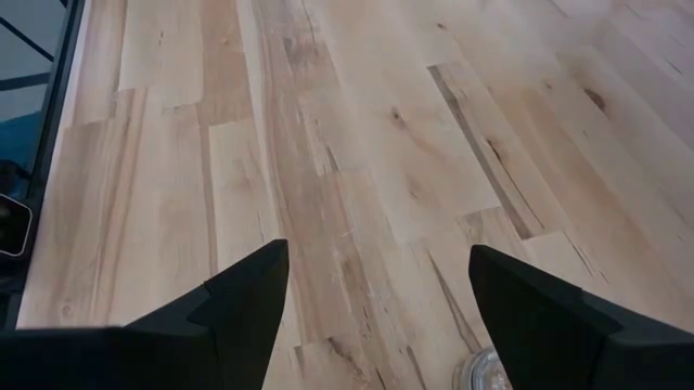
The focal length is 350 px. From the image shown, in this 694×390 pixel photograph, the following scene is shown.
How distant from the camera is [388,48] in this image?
0.374 m

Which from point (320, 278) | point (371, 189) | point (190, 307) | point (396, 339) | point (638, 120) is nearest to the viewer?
point (190, 307)

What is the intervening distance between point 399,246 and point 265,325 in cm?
18.8

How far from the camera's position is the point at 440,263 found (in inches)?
10.03

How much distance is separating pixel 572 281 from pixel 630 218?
7.7cm

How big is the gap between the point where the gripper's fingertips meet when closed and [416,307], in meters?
0.147

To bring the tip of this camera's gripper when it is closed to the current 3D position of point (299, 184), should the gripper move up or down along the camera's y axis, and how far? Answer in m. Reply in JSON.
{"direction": "up", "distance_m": 0.030}

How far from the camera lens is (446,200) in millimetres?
281

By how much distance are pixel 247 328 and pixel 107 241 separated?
0.860ft

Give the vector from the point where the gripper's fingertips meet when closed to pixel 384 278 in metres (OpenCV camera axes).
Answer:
(0.015, 0.039, 0.142)

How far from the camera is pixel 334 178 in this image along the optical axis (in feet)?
0.968

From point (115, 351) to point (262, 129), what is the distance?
0.995 ft

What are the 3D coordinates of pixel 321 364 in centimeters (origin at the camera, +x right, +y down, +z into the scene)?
(-1.7, 10.7, 22.4)

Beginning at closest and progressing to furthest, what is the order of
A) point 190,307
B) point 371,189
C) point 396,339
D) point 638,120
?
point 190,307, point 396,339, point 371,189, point 638,120

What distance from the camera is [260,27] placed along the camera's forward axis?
399 millimetres

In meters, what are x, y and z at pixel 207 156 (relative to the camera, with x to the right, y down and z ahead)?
(-0.125, -0.037, 0.311)

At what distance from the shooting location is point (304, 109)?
0.335m

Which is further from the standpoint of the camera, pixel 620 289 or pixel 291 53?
pixel 291 53

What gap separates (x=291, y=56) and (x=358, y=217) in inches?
8.04

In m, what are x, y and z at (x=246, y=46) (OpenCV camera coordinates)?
(-0.113, -0.168, 0.385)

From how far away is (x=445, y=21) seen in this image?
1.292 ft

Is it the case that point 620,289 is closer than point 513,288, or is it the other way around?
point 513,288

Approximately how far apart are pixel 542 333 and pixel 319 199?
0.731 feet

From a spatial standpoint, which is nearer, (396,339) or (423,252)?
(396,339)

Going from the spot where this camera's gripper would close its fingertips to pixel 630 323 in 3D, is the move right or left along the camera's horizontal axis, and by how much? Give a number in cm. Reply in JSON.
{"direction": "right", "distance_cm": 3.9}

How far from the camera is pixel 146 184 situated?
0.299 m

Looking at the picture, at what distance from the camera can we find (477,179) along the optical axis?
28.9cm
